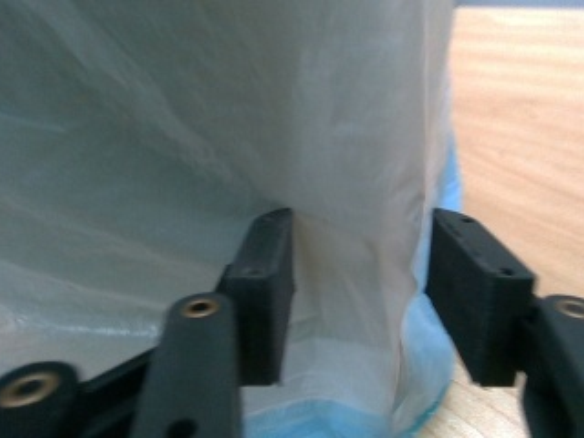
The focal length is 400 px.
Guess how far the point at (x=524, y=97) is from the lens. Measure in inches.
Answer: 11 in
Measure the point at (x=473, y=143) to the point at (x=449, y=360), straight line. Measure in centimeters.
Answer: 17 cm
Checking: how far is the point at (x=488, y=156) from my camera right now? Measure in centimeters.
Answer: 24 cm
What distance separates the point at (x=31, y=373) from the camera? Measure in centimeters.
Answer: 6 cm
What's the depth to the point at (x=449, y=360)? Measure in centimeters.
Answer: 14 cm
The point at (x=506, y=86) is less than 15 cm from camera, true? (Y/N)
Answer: N
